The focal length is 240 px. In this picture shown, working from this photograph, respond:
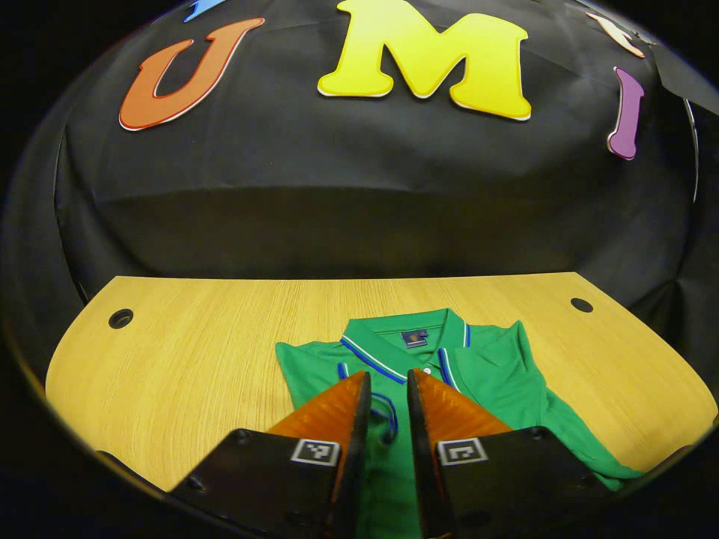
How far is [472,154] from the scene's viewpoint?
283 millimetres

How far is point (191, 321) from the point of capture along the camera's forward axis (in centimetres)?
24.8

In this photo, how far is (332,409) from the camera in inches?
3.99

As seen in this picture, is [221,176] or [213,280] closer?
[221,176]

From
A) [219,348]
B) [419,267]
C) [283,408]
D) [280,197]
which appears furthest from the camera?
[419,267]

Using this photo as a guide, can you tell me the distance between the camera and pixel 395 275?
1.253ft

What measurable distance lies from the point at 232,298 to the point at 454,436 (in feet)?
1.039

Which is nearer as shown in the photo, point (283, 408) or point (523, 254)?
point (283, 408)

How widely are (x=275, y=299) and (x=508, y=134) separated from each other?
0.448 metres

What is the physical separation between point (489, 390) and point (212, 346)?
299mm

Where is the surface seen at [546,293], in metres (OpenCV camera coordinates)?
(0.361, 0.053, 0.361)

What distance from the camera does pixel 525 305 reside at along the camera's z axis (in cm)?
32.9

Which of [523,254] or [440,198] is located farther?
[523,254]

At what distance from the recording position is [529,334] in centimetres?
26.6

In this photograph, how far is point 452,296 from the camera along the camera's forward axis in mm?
340

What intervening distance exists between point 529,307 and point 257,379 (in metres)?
0.406

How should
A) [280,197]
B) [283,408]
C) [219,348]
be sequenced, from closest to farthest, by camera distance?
[283,408] → [219,348] → [280,197]

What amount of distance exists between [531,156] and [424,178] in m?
0.213

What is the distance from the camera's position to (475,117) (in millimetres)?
251

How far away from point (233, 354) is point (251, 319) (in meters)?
0.064

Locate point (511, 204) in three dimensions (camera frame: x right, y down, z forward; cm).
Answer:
(25.3, -12.6, 33.2)

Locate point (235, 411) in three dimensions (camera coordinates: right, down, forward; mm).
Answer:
(-114, 140, 156)

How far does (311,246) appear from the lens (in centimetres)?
33.5
